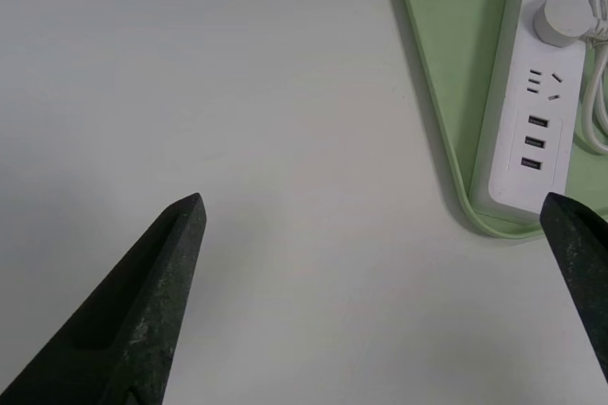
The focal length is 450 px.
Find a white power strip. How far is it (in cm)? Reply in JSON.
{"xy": [538, 68], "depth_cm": 28.5}
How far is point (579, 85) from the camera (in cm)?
28.7
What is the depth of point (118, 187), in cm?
28.1
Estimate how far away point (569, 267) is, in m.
0.112
